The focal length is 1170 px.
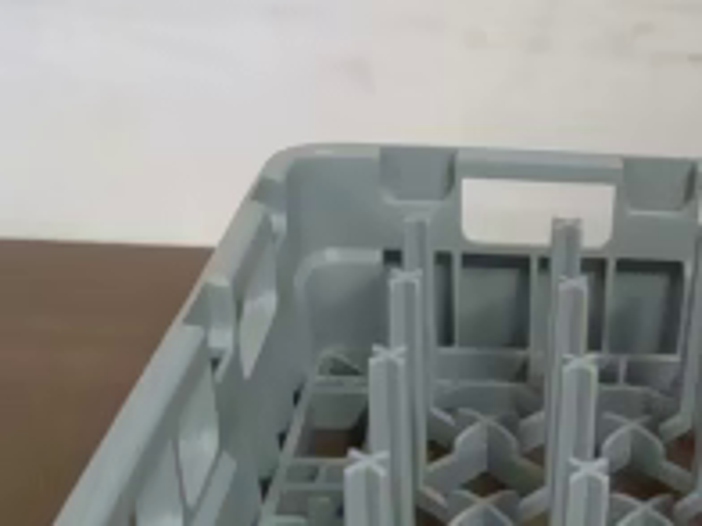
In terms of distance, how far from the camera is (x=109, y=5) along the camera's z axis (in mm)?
617

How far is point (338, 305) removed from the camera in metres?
0.491

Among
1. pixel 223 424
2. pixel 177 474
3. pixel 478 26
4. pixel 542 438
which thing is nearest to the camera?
pixel 177 474

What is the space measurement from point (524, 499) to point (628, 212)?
5.46 inches

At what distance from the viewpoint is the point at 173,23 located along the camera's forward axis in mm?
615

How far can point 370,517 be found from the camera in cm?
28.2

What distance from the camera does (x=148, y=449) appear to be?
0.938 ft

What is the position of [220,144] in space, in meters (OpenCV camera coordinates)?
(-0.063, -0.059, 0.637)

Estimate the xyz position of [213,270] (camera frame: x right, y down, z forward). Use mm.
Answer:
(-39, 3, 363)

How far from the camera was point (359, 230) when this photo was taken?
48.6 cm

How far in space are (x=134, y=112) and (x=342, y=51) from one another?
0.112m

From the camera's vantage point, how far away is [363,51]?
0.606 meters

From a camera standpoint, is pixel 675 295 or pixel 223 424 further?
pixel 675 295

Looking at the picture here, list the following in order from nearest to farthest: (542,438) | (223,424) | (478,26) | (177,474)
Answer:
(177,474) < (223,424) < (542,438) < (478,26)

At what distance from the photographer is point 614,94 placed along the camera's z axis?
59.7 centimetres

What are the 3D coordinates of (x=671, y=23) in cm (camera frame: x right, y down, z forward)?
(16.1, -12.1, 57.8)

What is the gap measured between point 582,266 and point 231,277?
0.173 metres

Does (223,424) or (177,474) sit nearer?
(177,474)

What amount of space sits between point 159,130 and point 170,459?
0.359 meters

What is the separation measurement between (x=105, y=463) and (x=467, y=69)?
1.232 feet

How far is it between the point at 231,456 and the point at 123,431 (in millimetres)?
74

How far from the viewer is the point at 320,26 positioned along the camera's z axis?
1.984 ft
